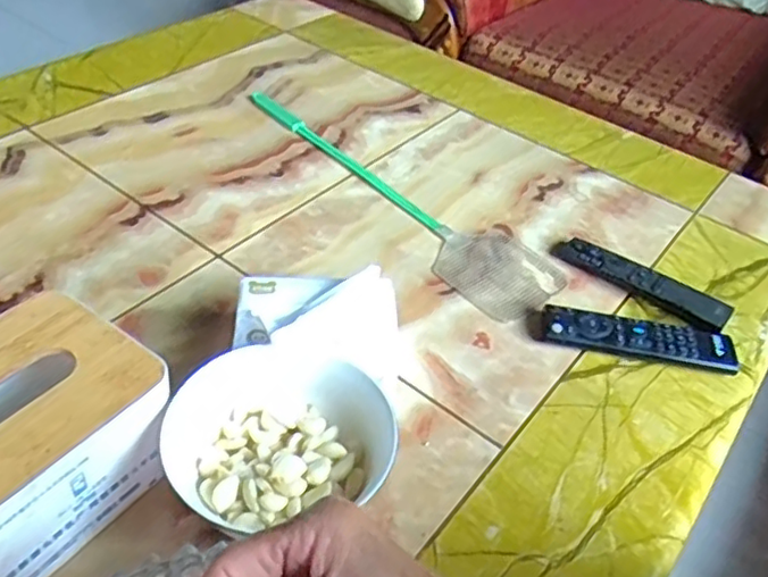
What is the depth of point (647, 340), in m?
0.583
